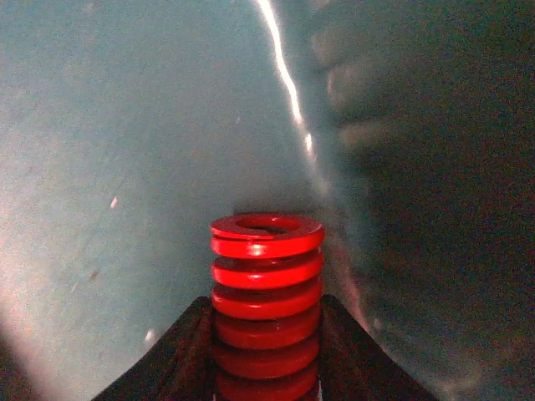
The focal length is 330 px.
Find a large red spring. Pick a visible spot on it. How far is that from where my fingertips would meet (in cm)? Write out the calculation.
Where the fingertips would meet: at (267, 310), depth ~ 9.6 cm
Large red spring: at (266, 294), depth ~ 7.5 cm
Ahead = object depth - fingertip depth = 7.5 - 9.6 = -2.1 cm
Right of the fingertips ~ -0.1 cm
Down from the fingertips ~ -1.1 cm
Distance = sqrt(ahead**2 + right**2 + down**2) = sqrt((-2.1)**2 + (-0.1)**2 + (-1.1)**2) = 2.4 cm
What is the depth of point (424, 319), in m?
0.094
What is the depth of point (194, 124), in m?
0.090
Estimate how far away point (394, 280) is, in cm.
9.7
